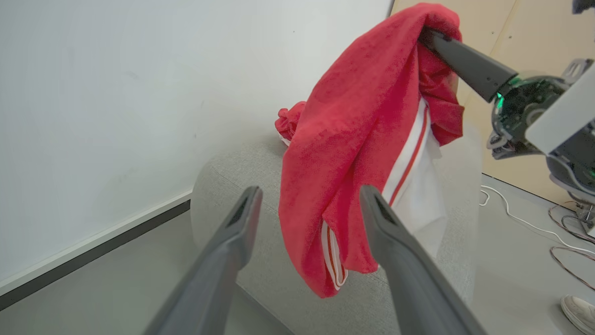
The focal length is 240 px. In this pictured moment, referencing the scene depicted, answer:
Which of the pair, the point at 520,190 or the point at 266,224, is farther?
the point at 520,190

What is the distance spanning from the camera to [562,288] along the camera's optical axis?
30.75 inches

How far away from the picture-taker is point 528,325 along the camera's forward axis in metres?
0.658

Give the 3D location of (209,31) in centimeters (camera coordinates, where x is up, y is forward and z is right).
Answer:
(34.8, 62.7, -22.5)

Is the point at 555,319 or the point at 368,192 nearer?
the point at 368,192

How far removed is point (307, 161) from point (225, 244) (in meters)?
0.138

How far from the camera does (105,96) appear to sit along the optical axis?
50.3 centimetres

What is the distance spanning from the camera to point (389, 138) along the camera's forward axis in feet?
0.630

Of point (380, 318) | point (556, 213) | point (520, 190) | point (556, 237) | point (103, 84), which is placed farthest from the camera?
point (520, 190)

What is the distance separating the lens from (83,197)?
1.793ft

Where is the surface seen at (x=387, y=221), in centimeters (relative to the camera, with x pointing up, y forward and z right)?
(-1.9, 8.5, 3.2)

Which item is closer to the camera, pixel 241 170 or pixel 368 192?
pixel 368 192

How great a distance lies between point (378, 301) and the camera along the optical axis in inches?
13.28

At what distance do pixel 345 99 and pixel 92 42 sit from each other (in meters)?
0.519

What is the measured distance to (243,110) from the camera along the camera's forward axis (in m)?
0.848

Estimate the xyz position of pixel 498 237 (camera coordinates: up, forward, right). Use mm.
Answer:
(-300, 978, 858)

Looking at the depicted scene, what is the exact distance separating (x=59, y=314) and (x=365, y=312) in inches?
25.30

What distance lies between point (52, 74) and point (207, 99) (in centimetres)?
33.9

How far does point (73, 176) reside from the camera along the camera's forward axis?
51.3cm

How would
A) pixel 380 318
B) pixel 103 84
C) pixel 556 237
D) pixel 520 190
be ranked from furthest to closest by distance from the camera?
pixel 520 190
pixel 556 237
pixel 103 84
pixel 380 318

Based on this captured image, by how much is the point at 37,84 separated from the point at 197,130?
0.355 meters

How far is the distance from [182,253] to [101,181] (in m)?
0.276

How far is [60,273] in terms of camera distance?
1.833 ft
